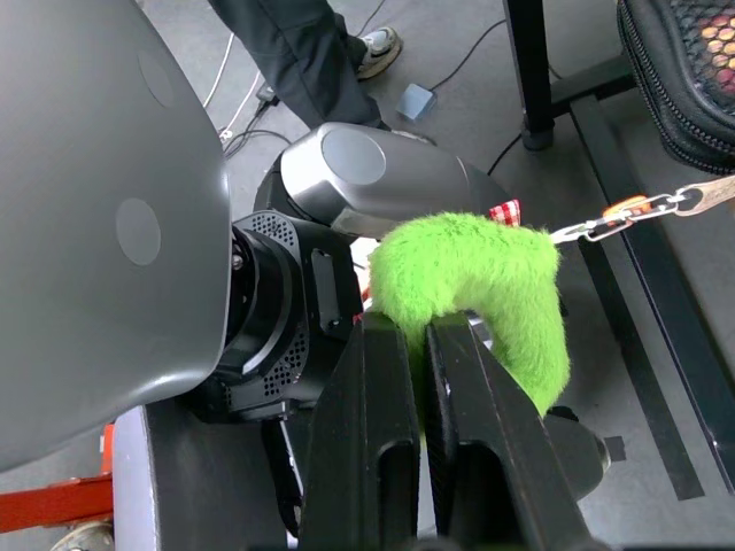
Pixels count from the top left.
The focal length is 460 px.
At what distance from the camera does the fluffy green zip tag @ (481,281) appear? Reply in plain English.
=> From the lens, the fluffy green zip tag @ (481,281) is about 9.9 cm away.
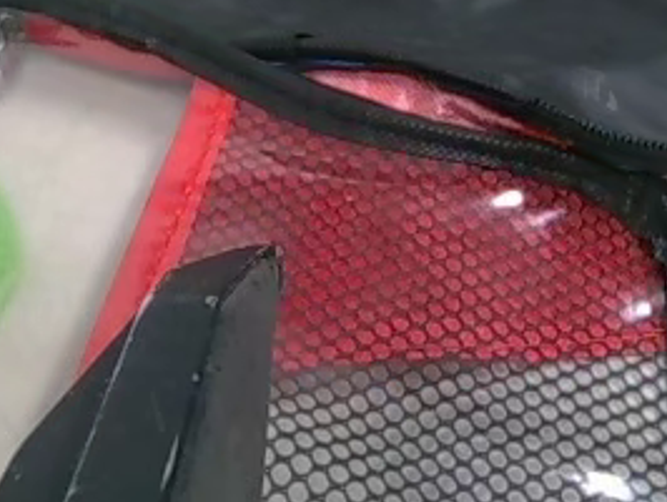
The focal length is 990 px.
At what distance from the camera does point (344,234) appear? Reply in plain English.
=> From the lens, point (344,234) is about 20.0 cm away.
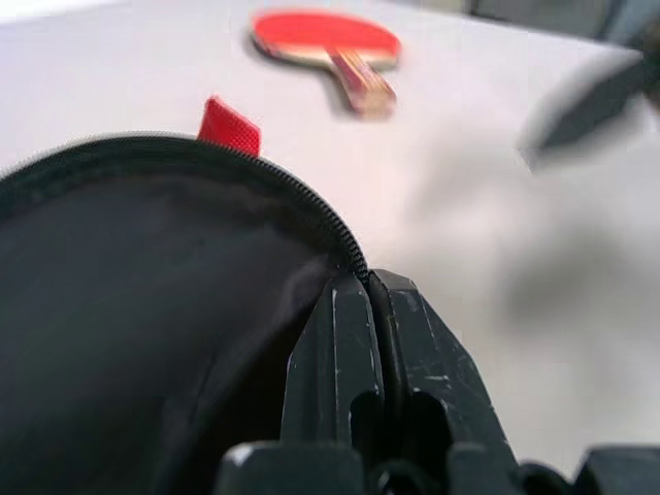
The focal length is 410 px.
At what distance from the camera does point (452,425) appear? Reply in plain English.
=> From the lens, point (452,425) is about 5.7 cm away.
